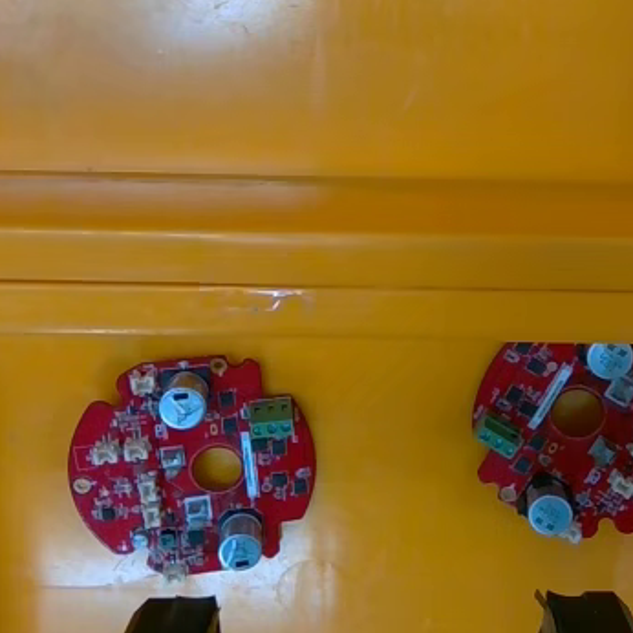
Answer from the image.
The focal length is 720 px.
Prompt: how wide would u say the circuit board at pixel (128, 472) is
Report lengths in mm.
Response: My estimate is 91 millimetres.

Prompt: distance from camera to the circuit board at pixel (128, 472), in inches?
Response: Roughly 10.5 inches.

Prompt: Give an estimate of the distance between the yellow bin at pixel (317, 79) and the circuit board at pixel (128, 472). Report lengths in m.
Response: It comes to 0.159 metres.

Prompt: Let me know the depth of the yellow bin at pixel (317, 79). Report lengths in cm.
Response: 24.1 centimetres.

